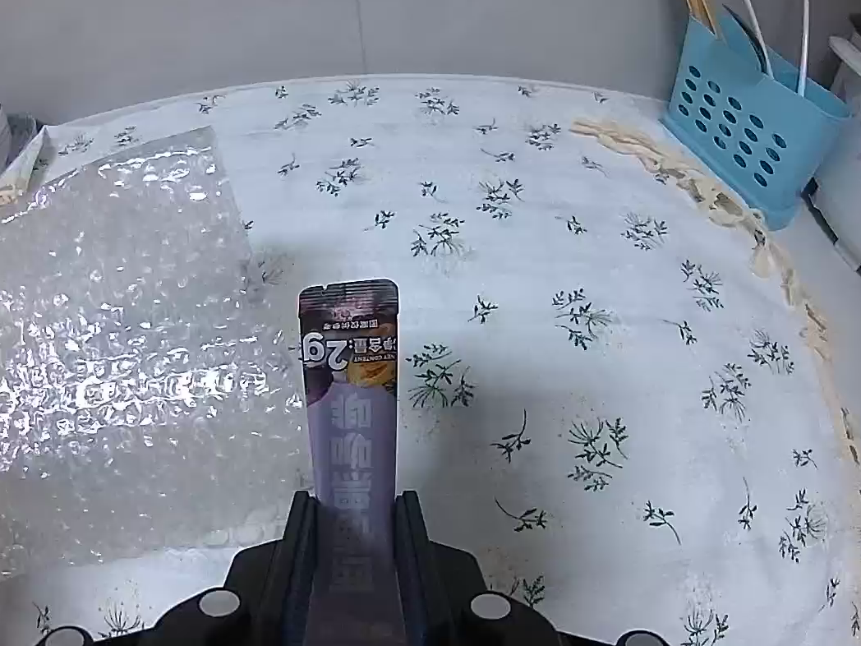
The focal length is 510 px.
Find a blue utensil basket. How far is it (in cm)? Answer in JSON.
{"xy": [750, 136], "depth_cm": 28.4}
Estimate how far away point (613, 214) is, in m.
0.333
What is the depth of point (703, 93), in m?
0.306
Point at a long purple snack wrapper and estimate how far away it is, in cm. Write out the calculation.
Location: (352, 408)
Opposite edges: (313, 476), (395, 474)
Size in the image = √((395 − 313)² + (476 − 474)²) = 82 px
Real size ≈ 2.0 cm
Depth = focal length × real size / size in the image = 510 × 2.0 / 82 = 12.4 cm
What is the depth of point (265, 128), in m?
0.417
